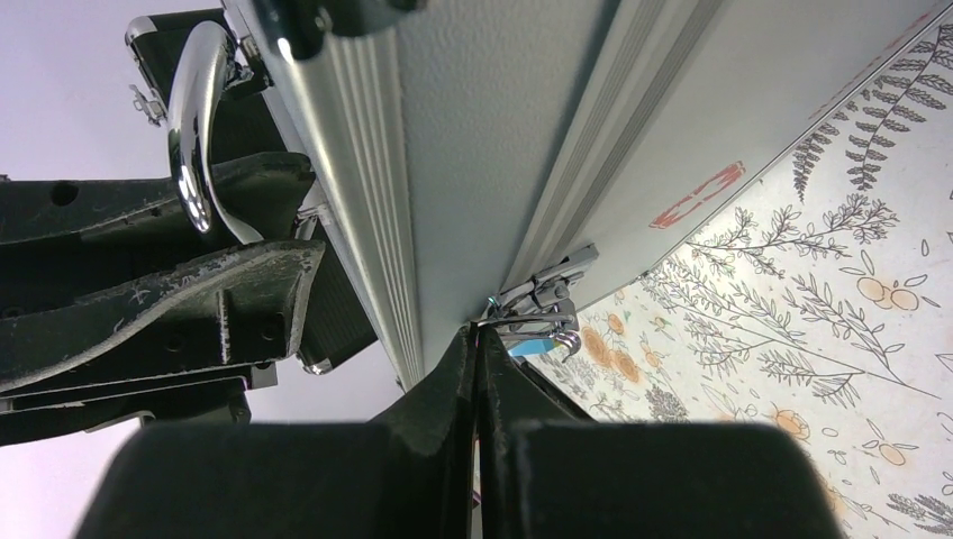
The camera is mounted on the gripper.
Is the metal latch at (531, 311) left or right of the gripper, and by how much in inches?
Right 0.7in
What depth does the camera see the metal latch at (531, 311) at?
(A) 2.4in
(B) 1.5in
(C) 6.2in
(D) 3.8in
C
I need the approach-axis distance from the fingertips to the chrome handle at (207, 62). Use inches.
1.0in
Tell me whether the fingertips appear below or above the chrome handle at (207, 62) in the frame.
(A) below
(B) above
A
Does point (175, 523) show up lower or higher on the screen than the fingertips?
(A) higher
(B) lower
B
